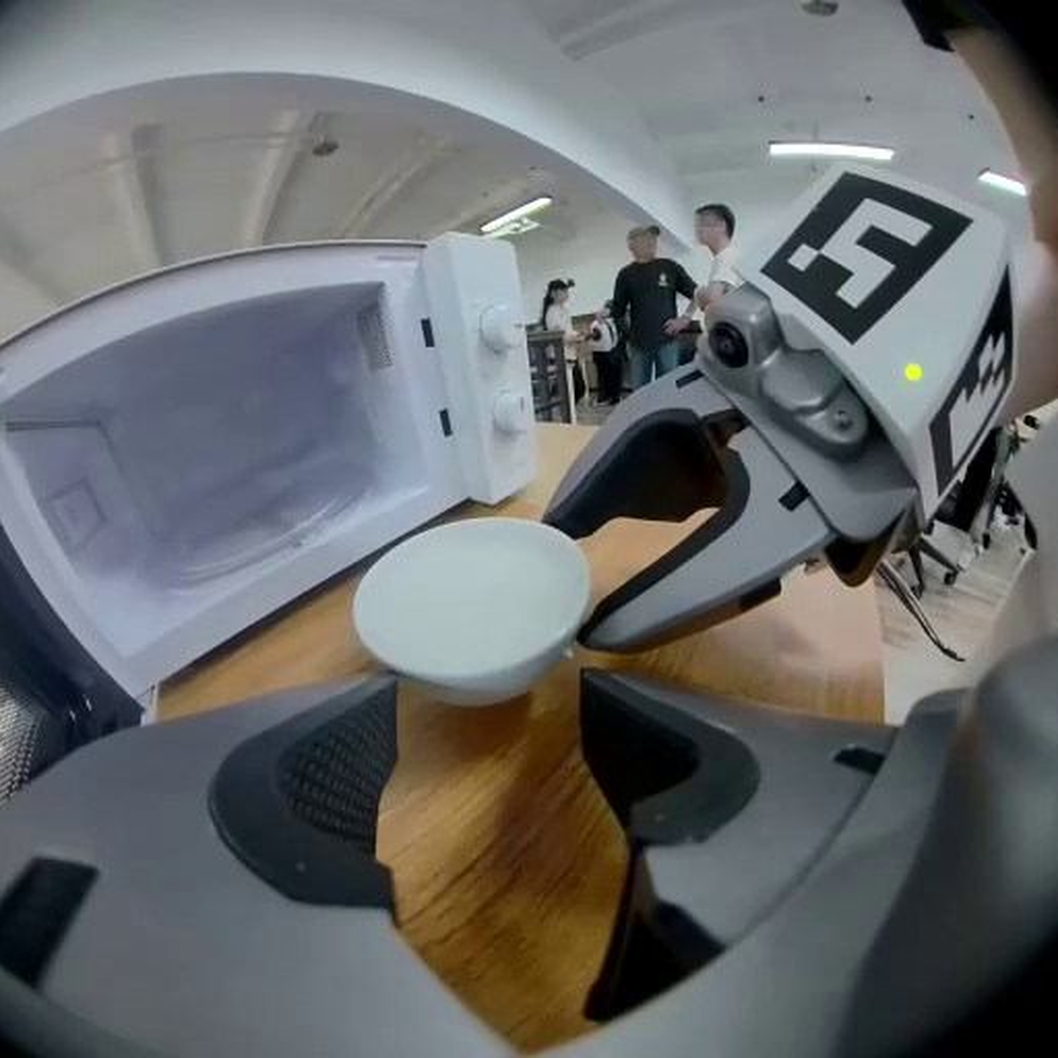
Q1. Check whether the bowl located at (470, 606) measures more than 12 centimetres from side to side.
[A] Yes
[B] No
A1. B

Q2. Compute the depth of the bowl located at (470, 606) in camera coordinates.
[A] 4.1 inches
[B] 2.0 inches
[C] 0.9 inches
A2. A

